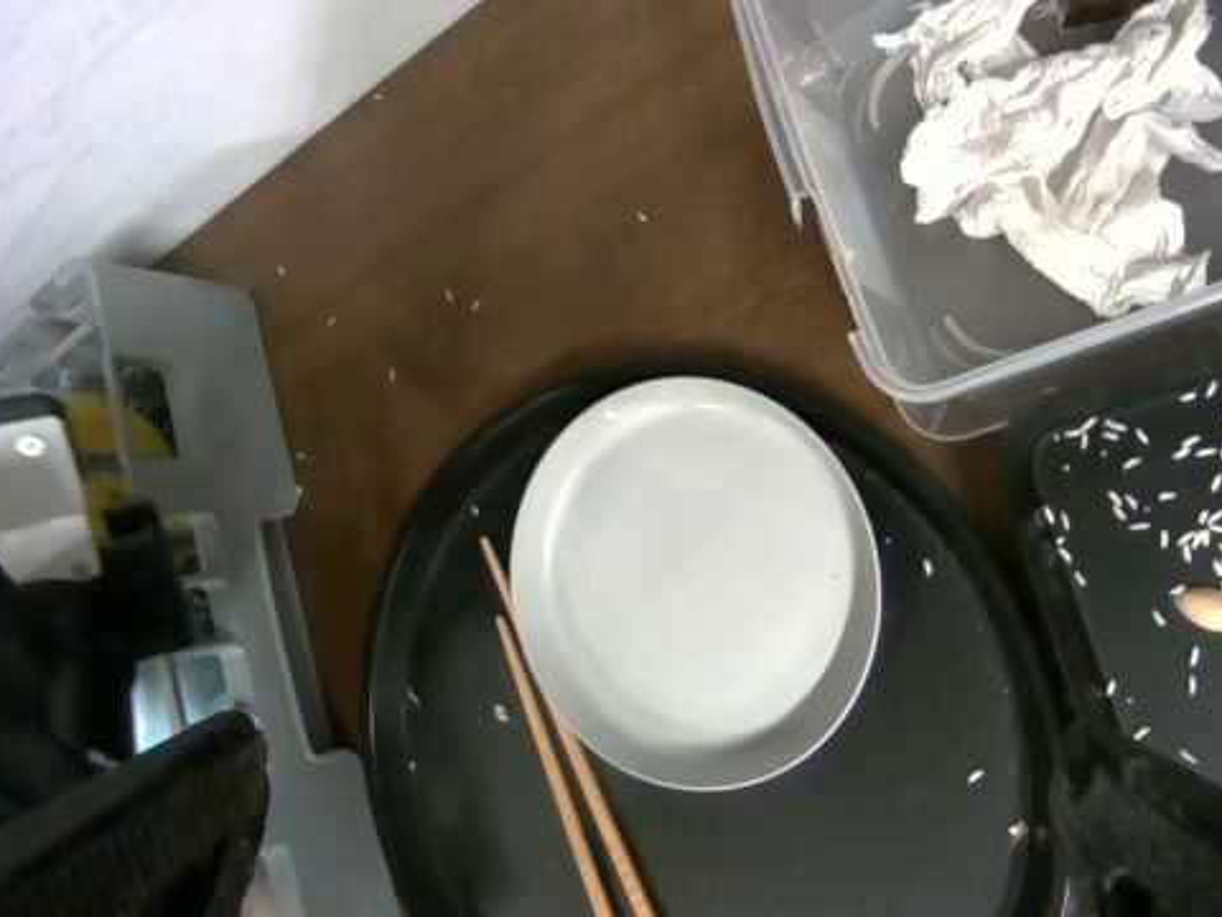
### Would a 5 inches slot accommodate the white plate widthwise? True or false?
False

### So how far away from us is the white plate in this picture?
15.5 inches

